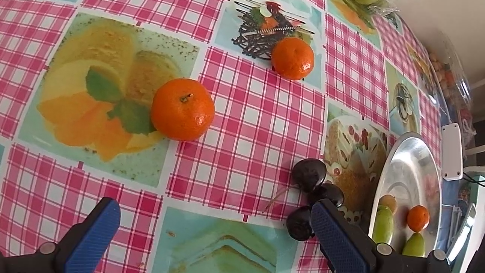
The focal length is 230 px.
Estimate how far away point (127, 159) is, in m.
0.146
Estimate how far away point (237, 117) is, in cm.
17.5
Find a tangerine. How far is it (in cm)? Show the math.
Pixel: (182, 108)
Edge pixels: (152, 102), (214, 117)
Apparent size = √((214 − 152)² + (117 − 102)²) = 64 px
Physical size ≈ 3.9 cm
Depth = focal length × physical size / apparent size = 230 × 3.9 / 64 = 14.0 cm
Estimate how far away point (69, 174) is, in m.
0.131
